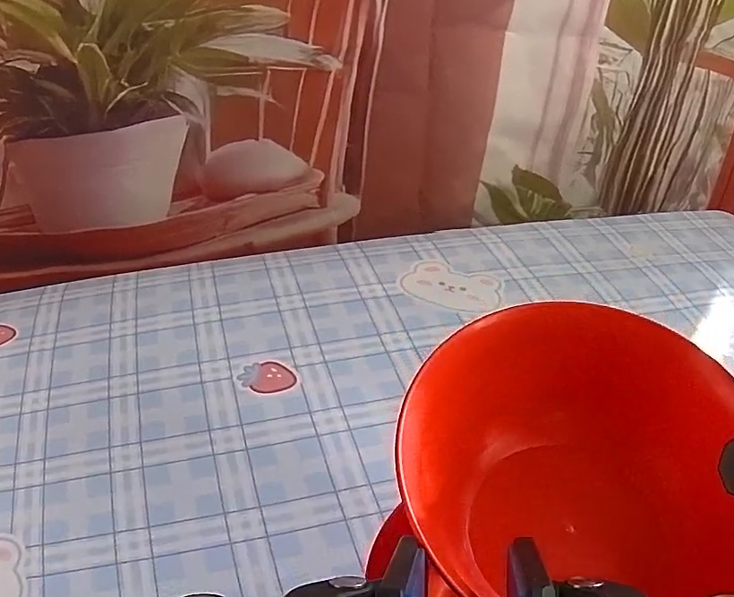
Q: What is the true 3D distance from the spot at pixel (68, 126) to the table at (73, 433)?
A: I get 25.1 cm.
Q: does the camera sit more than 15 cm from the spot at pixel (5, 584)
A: Yes
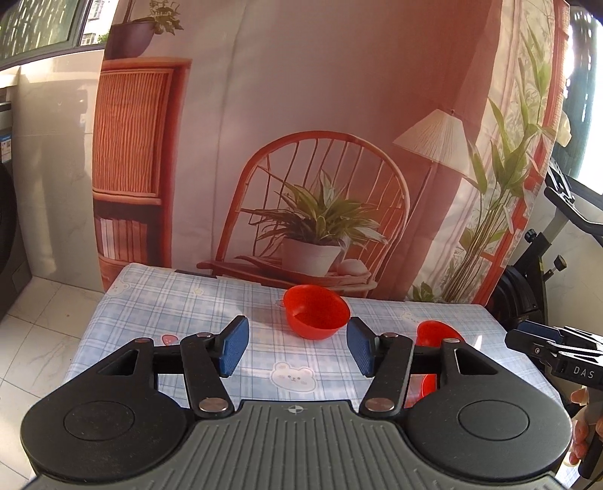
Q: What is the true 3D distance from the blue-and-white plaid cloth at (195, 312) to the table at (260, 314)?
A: I get 11.5 cm.
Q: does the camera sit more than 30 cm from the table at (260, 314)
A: Yes
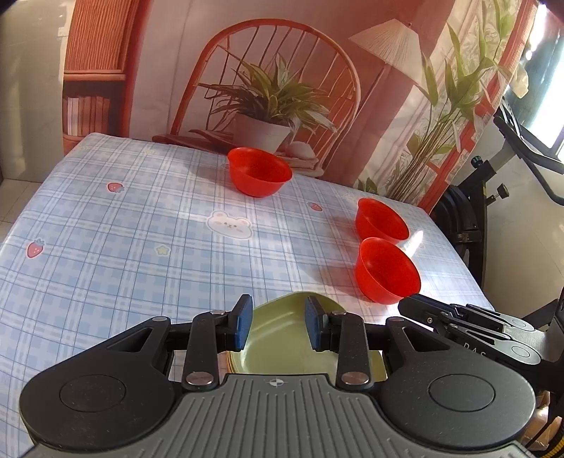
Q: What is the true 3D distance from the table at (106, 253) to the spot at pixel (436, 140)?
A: I get 88.2 cm.
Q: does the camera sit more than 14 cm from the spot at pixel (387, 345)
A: No
